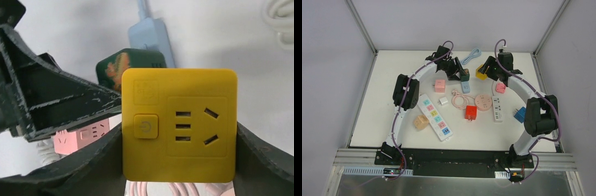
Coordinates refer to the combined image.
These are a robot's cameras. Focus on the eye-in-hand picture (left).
Q: Work out how far the gripper fingertips are from the cube at (179, 122). Report lengths in cm. Leave out the unit.
A: 3.3
